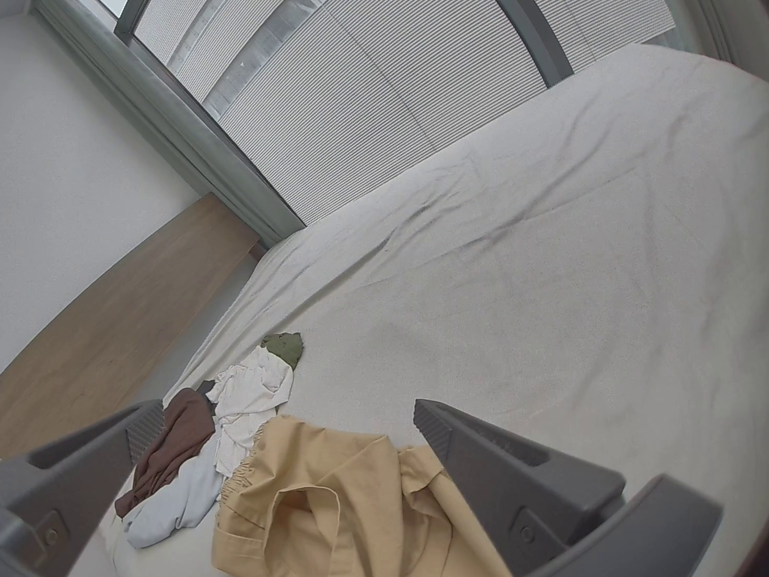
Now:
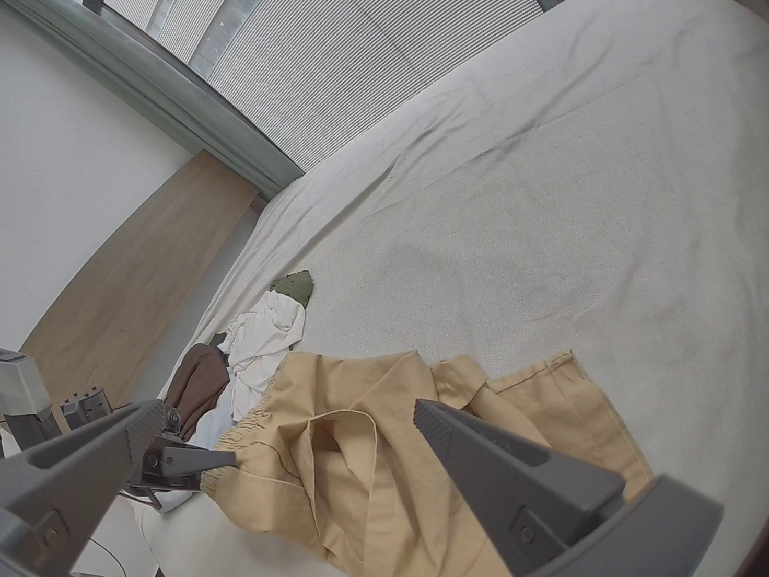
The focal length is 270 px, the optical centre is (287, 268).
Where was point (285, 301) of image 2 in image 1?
[275, 362]
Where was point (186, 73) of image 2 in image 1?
[202, 116]
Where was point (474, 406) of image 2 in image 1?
[430, 489]
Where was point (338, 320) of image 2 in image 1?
[323, 387]
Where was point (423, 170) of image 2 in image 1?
[416, 248]
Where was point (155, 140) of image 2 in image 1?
[166, 177]
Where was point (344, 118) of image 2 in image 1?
[347, 177]
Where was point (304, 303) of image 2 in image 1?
[293, 366]
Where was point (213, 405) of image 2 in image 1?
[197, 453]
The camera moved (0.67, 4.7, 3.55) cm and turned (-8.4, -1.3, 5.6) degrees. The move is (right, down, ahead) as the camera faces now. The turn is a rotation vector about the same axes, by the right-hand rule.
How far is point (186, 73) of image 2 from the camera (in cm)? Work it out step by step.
Match in image 1: (202, 116)
Lens distortion: too large to triangulate
Depth by eye ≈ 115.1 cm
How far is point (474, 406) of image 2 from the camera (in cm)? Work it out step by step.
Match in image 1: (430, 489)
Lens distortion: too large to triangulate
Depth by eye ≈ 15.1 cm
